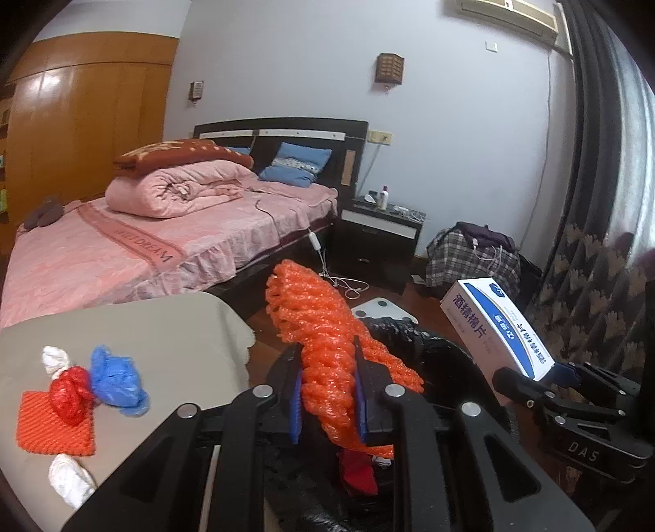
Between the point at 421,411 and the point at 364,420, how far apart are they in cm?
1.8

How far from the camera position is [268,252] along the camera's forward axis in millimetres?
1138

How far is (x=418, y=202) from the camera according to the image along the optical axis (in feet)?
5.197

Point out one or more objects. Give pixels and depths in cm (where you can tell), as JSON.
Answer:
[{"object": "blue bag", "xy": [117, 379]}, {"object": "beige table", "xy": [143, 327], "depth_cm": 31.3}, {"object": "orange foam net", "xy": [324, 340]}, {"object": "red bag", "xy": [72, 393]}, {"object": "flat orange net", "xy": [55, 426]}]

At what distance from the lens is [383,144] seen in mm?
1526

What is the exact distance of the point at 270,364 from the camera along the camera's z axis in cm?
92.2

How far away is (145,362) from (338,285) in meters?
1.280

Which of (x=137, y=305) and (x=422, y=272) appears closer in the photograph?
(x=137, y=305)

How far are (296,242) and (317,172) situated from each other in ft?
1.981

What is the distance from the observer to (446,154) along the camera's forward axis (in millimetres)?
1380

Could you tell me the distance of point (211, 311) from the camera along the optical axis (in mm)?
389

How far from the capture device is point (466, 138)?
4.191ft

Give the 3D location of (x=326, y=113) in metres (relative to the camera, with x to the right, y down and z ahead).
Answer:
(-0.005, -1.232, 1.583)

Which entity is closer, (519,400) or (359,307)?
(519,400)

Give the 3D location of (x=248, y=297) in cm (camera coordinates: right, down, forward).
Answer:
(-34.7, 8.0, 106.8)

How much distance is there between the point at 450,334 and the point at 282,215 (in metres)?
1.061

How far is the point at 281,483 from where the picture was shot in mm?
156

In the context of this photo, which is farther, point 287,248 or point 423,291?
point 423,291
